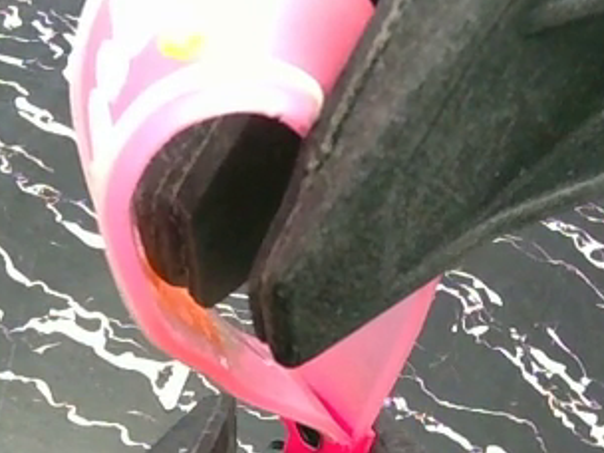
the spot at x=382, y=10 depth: 0.065 metres
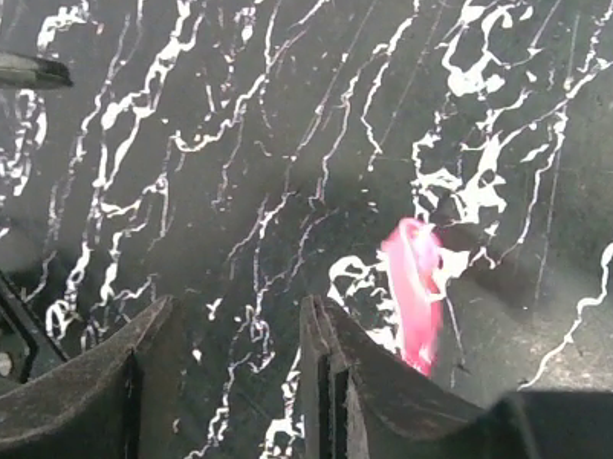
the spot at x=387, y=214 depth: 0.299 metres
